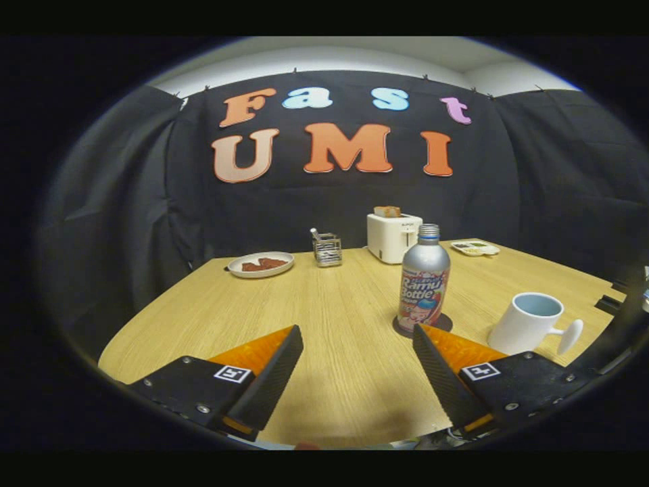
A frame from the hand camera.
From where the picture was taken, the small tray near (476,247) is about 617 millimeters away.
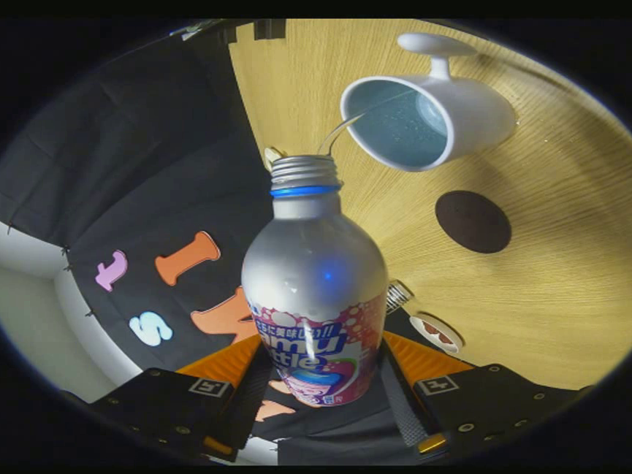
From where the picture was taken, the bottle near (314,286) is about 79 millimeters away.
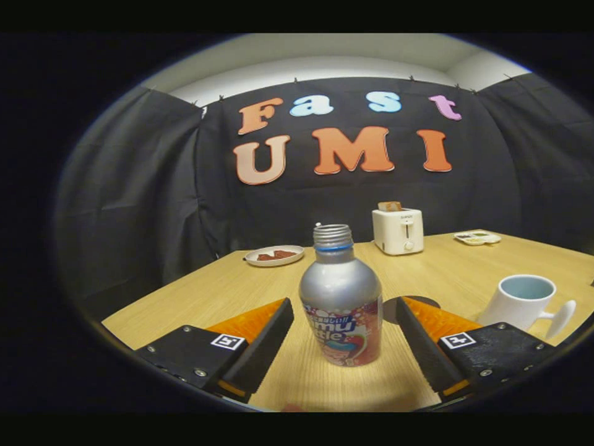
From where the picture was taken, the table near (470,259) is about 320 millimeters away.
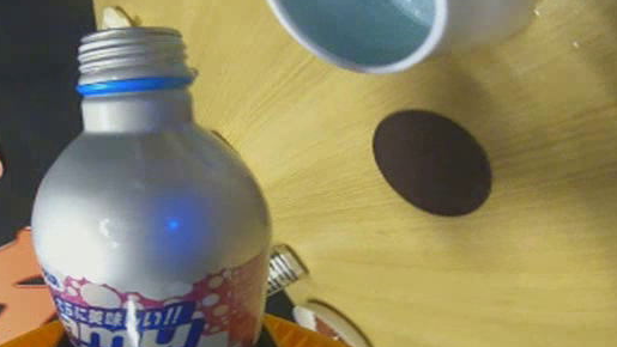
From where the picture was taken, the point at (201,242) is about 79 millimeters away.
